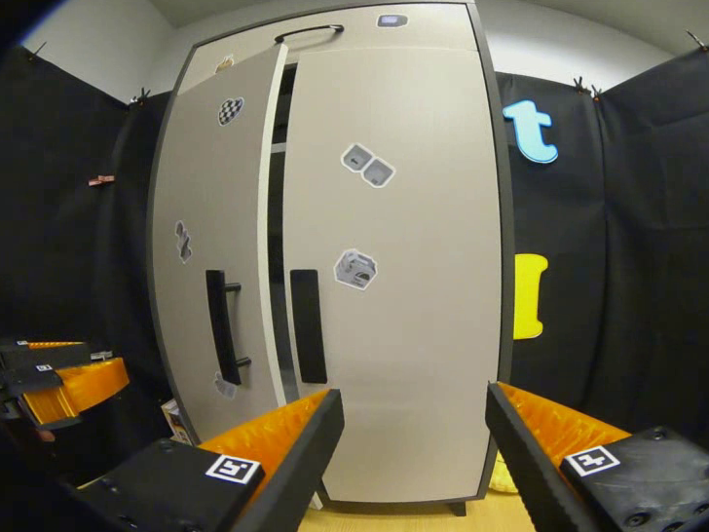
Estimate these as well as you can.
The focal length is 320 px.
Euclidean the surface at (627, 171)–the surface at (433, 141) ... 40.1 in
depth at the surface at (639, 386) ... 25.8 in
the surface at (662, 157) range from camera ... 22.5 in
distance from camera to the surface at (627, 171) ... 30.2 in
